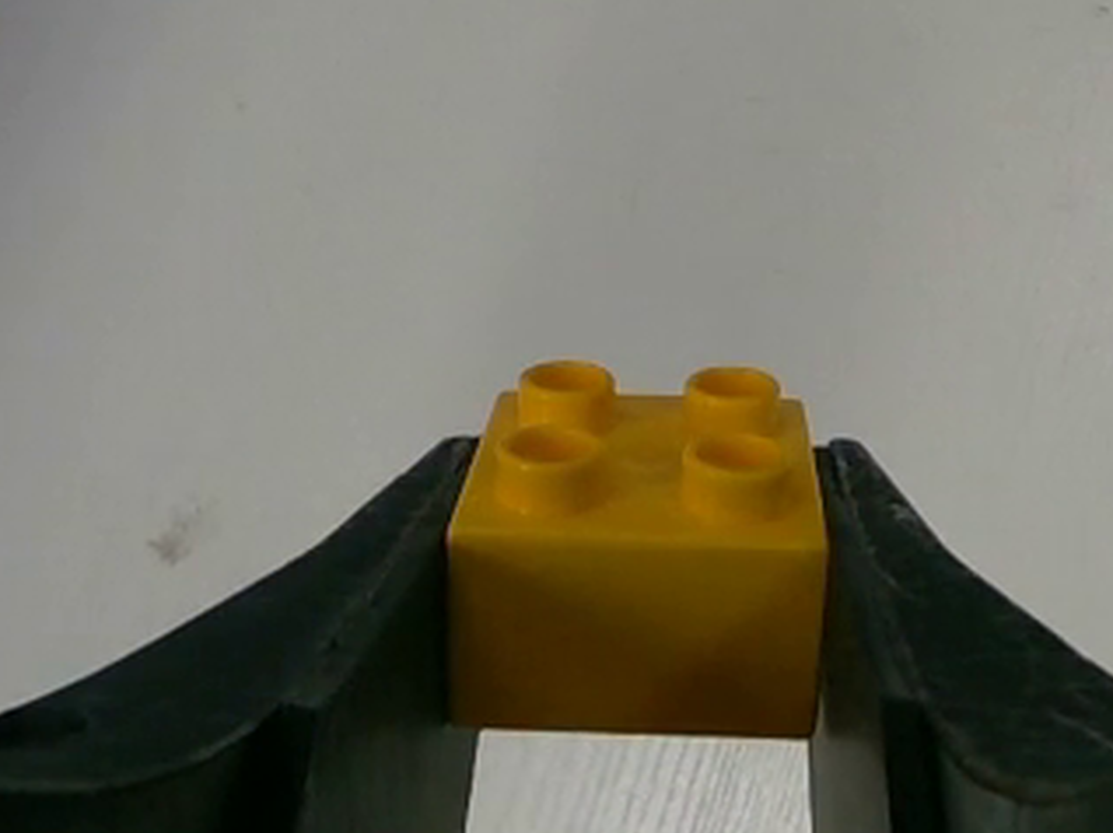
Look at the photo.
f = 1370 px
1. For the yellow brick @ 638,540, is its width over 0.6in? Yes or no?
yes
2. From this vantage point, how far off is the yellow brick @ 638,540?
4.3in
